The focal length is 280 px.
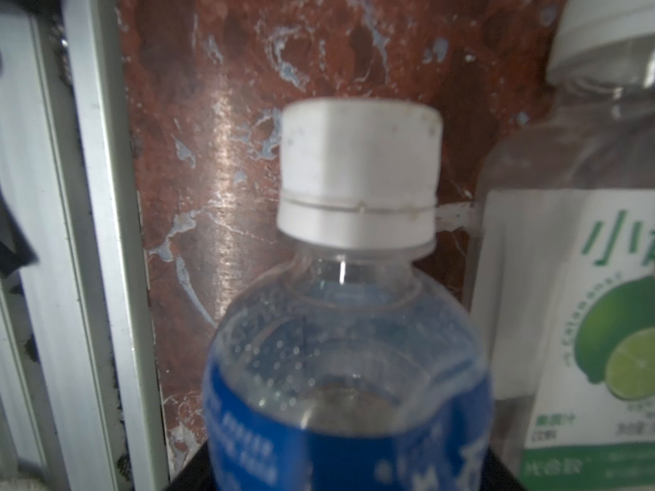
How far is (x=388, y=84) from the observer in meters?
0.094

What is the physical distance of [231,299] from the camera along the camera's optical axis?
114mm

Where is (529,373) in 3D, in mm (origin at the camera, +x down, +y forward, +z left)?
(35, 77, -59)

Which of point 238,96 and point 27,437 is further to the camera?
point 27,437

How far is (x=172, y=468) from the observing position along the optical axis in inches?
5.40

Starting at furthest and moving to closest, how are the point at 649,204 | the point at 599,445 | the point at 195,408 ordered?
the point at 195,408, the point at 599,445, the point at 649,204

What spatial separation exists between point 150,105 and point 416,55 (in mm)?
91

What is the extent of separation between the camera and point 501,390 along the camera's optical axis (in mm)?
83

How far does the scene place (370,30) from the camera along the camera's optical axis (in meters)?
0.090

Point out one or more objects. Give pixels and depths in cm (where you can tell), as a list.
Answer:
- blue-labelled bottle (350, 340)
- lime-labelled bottle (613, 319): 7.1 cm
- white cap (360, 174)

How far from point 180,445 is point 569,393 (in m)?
0.159

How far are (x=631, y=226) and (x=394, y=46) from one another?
8.2cm

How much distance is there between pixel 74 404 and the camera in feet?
0.420

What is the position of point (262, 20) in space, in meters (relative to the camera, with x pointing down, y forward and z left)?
(-0.068, 0.090, 0.021)

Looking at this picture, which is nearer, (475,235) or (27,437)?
(475,235)

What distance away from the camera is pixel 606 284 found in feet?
0.224

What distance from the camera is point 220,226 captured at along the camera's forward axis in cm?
10.7

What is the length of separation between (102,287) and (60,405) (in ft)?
0.199
